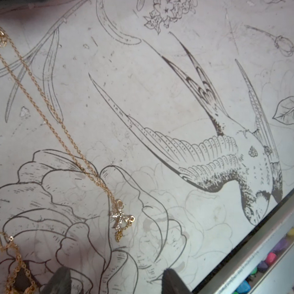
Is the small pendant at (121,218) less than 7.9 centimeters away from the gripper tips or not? Yes.
